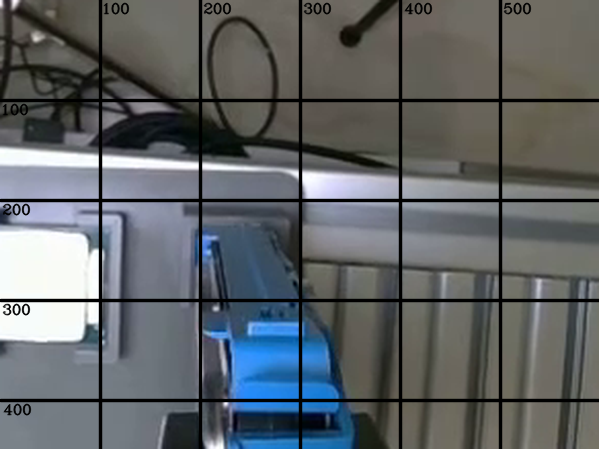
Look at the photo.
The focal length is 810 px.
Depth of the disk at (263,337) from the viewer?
Approx. 13.0 centimeters

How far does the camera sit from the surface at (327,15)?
Approx. 117.1 centimeters

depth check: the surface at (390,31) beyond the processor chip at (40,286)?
Yes

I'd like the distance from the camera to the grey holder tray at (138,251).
Approx. 31.8 centimeters

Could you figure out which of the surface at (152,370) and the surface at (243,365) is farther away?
The surface at (152,370)

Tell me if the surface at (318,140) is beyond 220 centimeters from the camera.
No

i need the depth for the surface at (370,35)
Approx. 118.4 centimeters

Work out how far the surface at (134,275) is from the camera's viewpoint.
Approx. 31.9 centimeters

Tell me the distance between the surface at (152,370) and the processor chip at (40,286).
Approx. 5.7 centimeters

